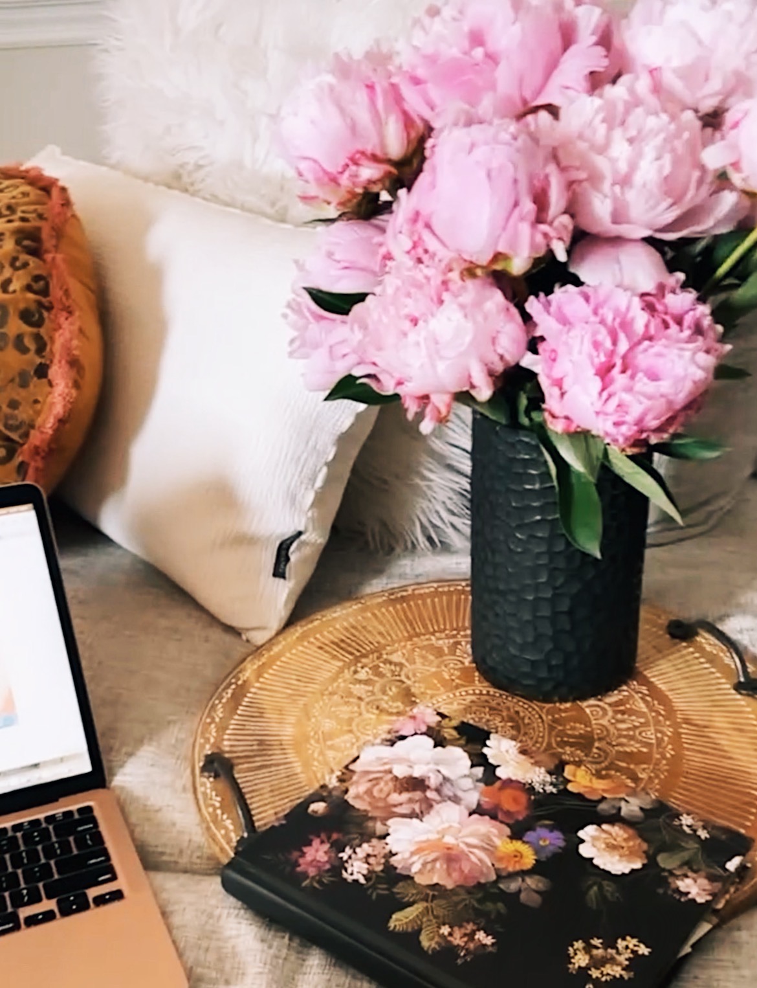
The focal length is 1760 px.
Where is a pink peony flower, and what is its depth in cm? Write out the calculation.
Position in the image: (638, 166)
Opposite edges: (540, 114), (730, 229)
Span in pixels = √((730 − 540)² + (229 − 114)²) = 222 px
Physical span ≈ 11.8 cm
Distance from the camera = focal length × physical span / span in pixels = 1760 × 11.8 / 222 = 93.5 cm
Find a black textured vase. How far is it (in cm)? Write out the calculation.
Position in the image: (548, 576)
Opposite edges: (506, 426), (581, 698)
Span in pixels = √((581 − 506)² + (698 − 426)²) = 282 px
Physical span ≈ 17.8 cm
Distance from the camera = focal length × physical span / span in pixels = 1760 × 17.8 / 282 = 111.1 cm
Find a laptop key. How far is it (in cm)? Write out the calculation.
Position in the image: (79, 881)
Opposite edges: (44, 891), (114, 871)
Span in pixels = √((114 − 44)² + (891 − 871)²) = 73 px
Physical span ≈ 4.2 cm
Distance from the camera = focal length × physical span / span in pixels = 1760 × 4.2 / 73 = 101.3 cm
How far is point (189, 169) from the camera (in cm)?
143.4
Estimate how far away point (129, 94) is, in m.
1.47
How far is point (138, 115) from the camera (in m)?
1.46
